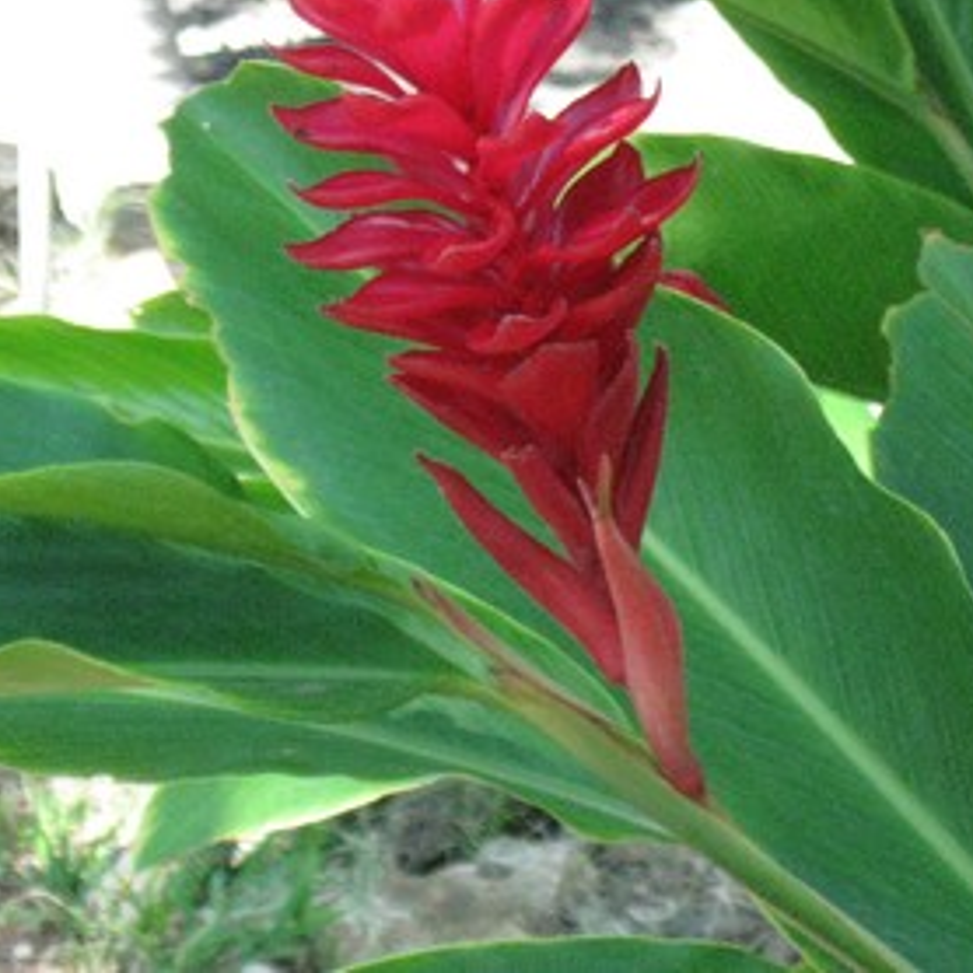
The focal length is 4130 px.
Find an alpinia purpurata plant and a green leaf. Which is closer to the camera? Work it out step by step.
Alpinia purpurata plant: at (502, 260), depth ≈ 68.0 cm
Green leaf: at (295, 330), depth ≈ 90.3 cm
Compare the depths: 68.0 < 90.3
Closer to the camera: alpinia purpurata plant
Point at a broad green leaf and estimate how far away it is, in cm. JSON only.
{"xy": [274, 747], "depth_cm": 86.3}
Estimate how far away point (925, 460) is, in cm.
89.9
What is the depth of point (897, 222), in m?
0.988
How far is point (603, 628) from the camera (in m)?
0.721
